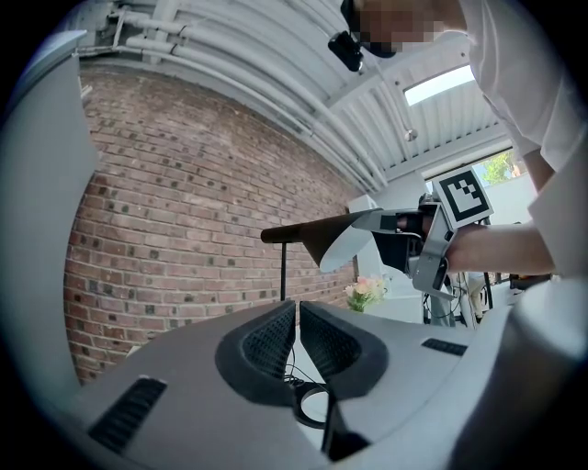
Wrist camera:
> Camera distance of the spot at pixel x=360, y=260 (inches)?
56 in
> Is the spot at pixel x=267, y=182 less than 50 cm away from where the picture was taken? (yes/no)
No
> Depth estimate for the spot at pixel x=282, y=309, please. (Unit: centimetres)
9 cm
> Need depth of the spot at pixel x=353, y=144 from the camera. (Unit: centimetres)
148 cm
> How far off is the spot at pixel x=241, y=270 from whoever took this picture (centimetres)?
69 cm
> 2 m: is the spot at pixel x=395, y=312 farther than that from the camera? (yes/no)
No
